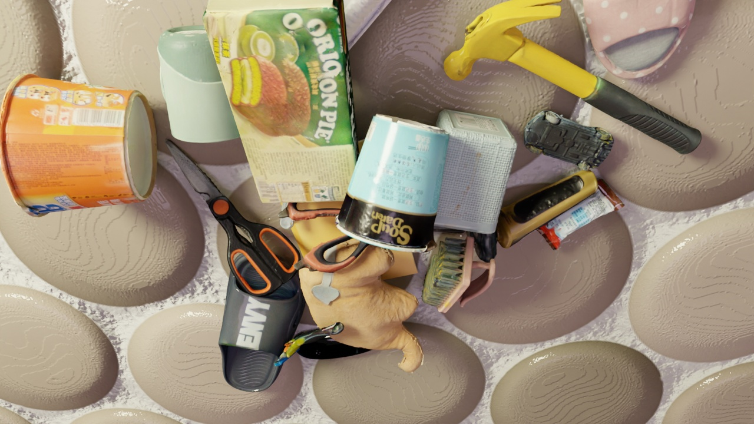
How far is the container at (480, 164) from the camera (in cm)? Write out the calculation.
Edge pixels: (475, 114), (475, 232)
True size across the view ≈ 13.5 cm
Apparent size = 232 - 114 = 118 px
Focal length ≈ 540 px
Depth = focal length × true size / apparent size = 540 × 13.5 / 118 = 61.8 cm
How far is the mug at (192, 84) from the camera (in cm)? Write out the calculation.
Edge pixels: (179, 26), (209, 143)
True size across the view ≈ 12.7 cm
Apparent size = √((209 - 179)² + (143 - 26)²) = 121 px
Depth = focal length × true size / apparent size = 540 × 12.7 / 121 = 56.7 cm
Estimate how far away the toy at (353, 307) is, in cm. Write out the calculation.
Edge pixels: (300, 270), (420, 365)
True size across the view ≈ 20.2 cm
Apparent size = √((420 - 300)² + (365 - 270)²) = 153 px
Depth = focal length × true size / apparent size = 540 × 20.2 / 153 = 71.3 cm
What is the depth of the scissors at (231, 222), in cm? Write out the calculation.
Edge pixels: (165, 143), (295, 273)
True size across the view ≈ 22.9 cm
Apparent size = √((295 - 165)² + (273 - 143)²) = 184 px
Depth = focal length × true size / apparent size = 540 × 22.9 / 184 = 67.2 cm
